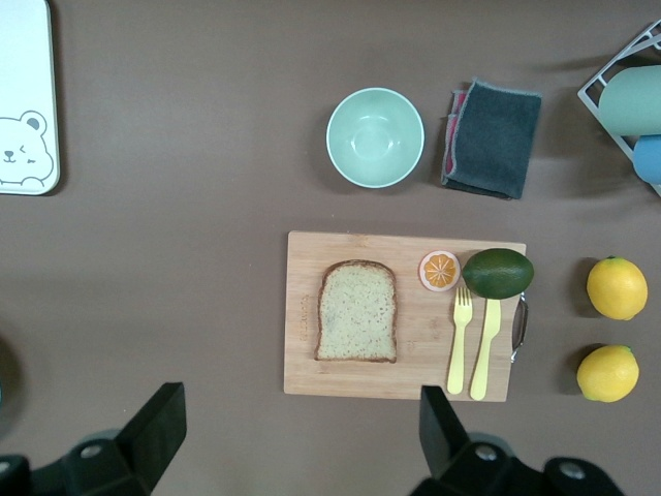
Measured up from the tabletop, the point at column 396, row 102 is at 4.4 centimetres.
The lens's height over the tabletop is 55.6 centimetres.
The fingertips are 40.3 centimetres off the tabletop.
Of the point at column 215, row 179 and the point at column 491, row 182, the point at column 491, row 182 is higher.
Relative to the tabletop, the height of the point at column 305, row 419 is 0.0 centimetres.
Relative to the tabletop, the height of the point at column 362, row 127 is 1.7 centimetres.
